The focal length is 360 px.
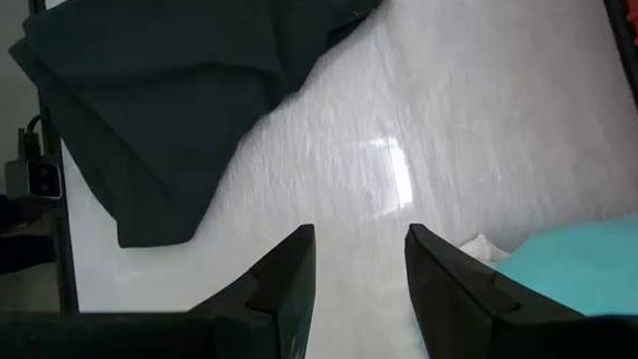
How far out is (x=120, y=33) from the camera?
1.485ft

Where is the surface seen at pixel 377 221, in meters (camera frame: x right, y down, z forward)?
(0.071, 0.051, 0.428)

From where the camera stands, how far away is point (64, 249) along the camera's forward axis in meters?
0.423

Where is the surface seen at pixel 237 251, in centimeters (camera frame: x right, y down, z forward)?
(-9.7, 8.6, 42.4)

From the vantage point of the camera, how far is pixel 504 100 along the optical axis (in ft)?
1.472

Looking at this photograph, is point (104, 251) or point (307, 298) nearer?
point (307, 298)

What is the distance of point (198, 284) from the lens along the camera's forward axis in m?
0.418

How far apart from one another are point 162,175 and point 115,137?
0.265 feet

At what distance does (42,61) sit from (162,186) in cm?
22.4

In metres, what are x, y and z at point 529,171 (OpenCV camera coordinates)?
(0.262, -0.010, 0.436)

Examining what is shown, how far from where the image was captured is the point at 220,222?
1.408ft

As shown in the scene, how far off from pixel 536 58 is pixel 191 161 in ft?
1.496

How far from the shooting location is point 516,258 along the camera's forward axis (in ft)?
1.161

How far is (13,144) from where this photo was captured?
4.238 feet

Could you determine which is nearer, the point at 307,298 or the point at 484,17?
the point at 307,298

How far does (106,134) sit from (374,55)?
0.348 metres

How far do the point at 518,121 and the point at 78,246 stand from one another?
56.0cm

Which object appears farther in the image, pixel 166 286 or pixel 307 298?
pixel 166 286

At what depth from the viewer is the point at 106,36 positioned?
45.2cm

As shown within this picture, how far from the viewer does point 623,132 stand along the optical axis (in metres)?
0.441

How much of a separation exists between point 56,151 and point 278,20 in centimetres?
31.9
